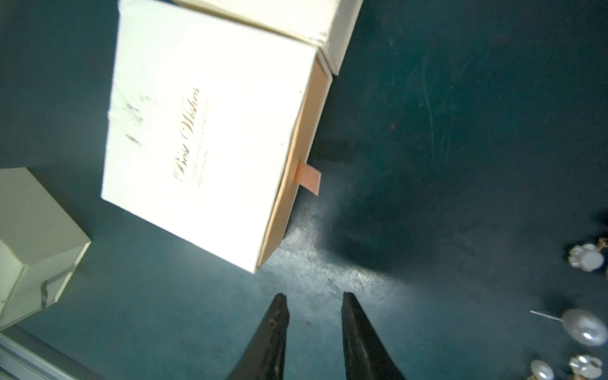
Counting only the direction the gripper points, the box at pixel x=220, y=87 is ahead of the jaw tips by 0.034 meters.
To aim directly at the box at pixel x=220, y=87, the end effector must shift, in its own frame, up.
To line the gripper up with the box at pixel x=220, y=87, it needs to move 0.036 meters to the left.
